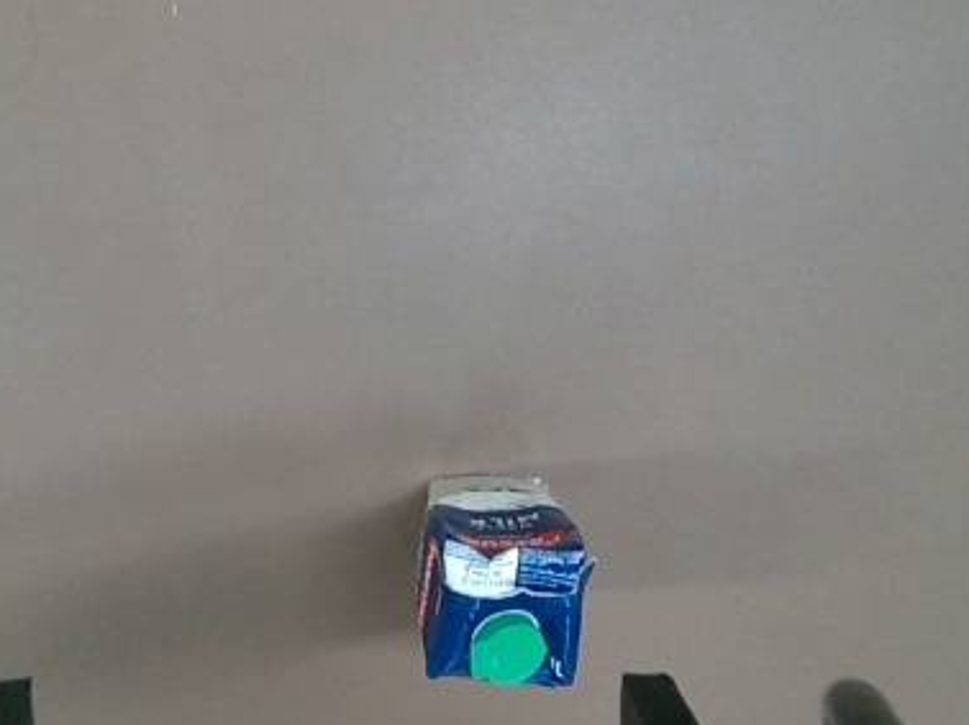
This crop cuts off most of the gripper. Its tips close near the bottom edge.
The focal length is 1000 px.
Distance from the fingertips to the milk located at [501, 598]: 26.4 centimetres.
